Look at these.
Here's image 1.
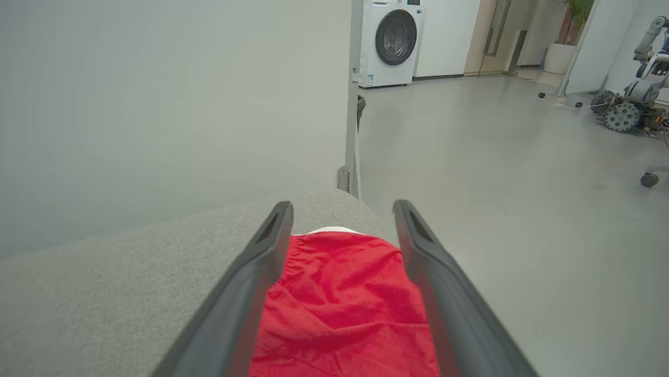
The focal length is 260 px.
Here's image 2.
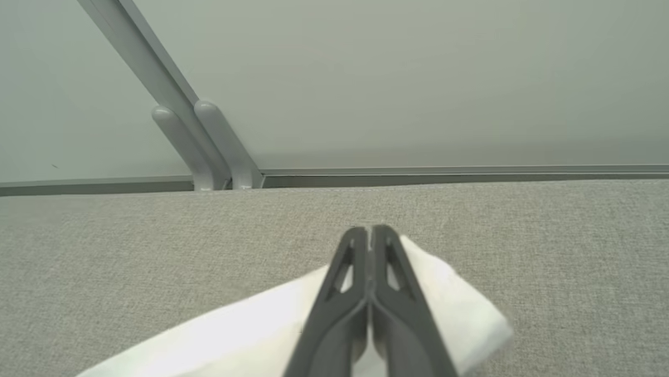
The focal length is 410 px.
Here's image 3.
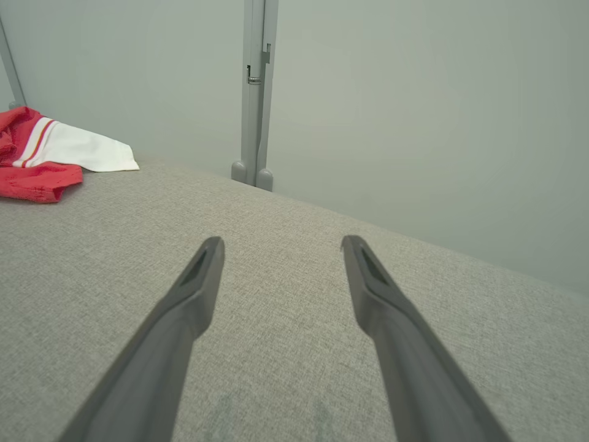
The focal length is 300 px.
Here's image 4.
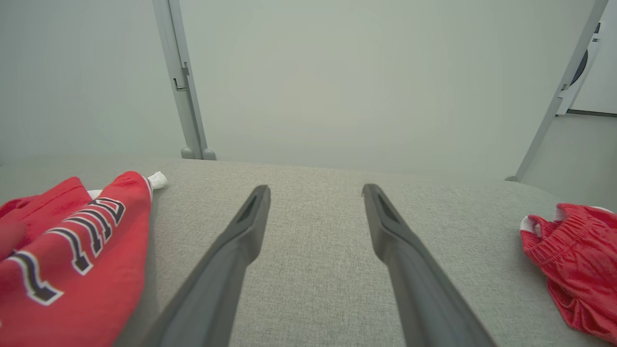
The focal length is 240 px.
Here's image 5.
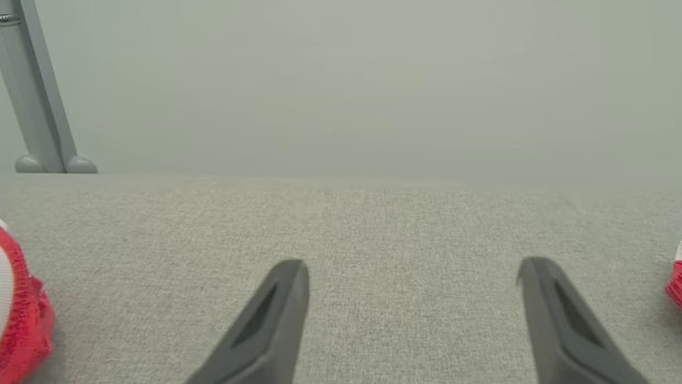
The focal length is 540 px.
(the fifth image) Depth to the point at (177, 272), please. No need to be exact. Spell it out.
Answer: Thirty-one centimetres.
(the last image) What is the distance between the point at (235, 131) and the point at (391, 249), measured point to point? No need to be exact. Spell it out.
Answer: Forty-six centimetres.
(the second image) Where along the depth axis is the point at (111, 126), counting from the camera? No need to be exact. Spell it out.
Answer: Sixty-five centimetres.
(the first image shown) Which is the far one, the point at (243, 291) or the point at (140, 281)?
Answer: The point at (140, 281).
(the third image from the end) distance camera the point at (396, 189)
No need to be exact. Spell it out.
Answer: Fifty-seven centimetres.
